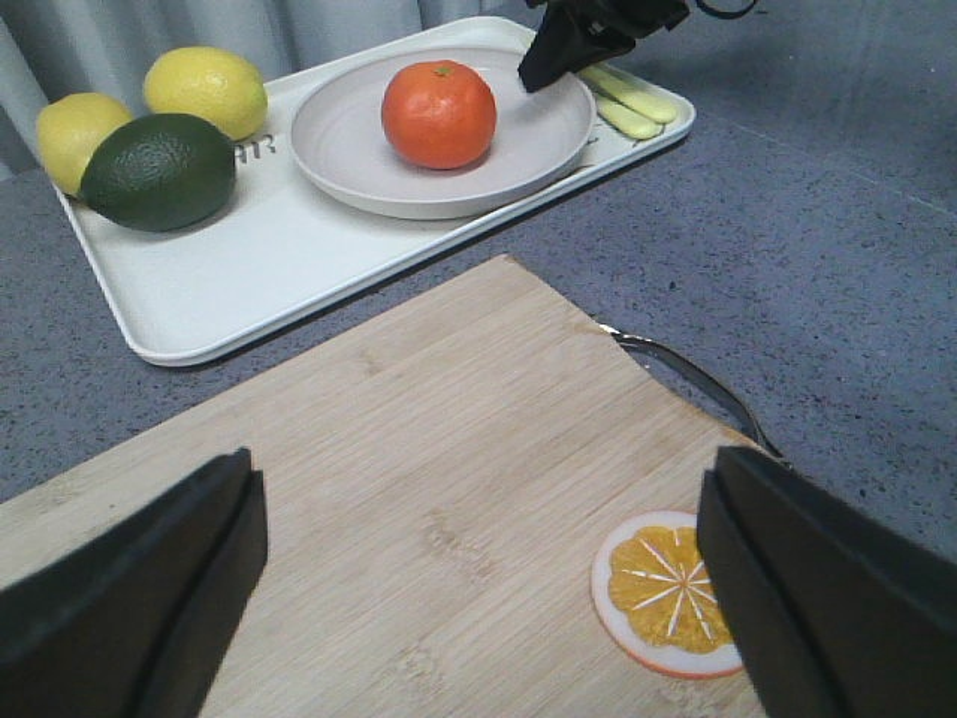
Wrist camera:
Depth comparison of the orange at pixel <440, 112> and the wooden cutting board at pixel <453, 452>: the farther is the orange.
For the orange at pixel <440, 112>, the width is 6.9 centimeters.
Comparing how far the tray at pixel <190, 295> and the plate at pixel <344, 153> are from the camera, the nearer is the tray.
